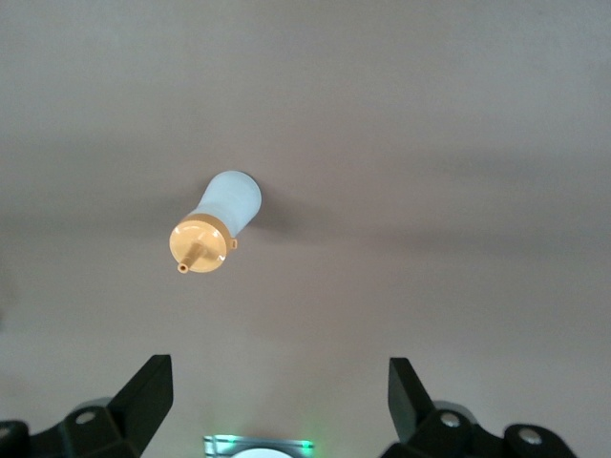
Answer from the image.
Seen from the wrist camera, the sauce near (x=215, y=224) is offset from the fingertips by 71 millimetres to the left.
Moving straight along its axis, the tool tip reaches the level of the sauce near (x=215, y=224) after 177 millimetres.
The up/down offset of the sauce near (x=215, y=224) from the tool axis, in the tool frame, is 45 millimetres up.
